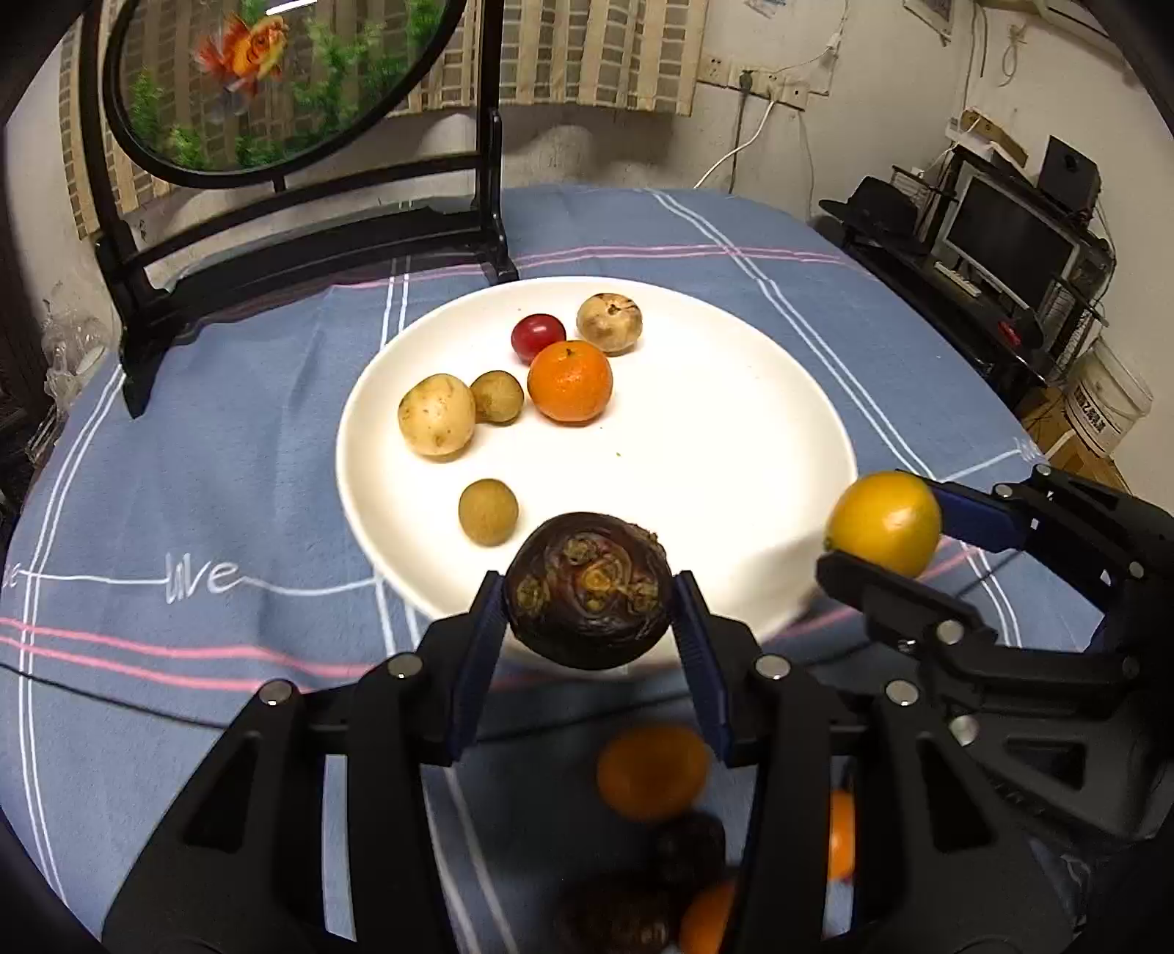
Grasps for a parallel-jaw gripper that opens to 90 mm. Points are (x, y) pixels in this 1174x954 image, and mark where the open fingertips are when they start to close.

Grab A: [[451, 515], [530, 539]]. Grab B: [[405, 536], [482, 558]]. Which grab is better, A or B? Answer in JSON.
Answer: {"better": "A", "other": "slips"}

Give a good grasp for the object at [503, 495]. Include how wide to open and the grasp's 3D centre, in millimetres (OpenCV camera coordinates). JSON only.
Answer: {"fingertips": [[438, 534], [544, 512]], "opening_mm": 47, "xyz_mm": [-40, 25, 188]}

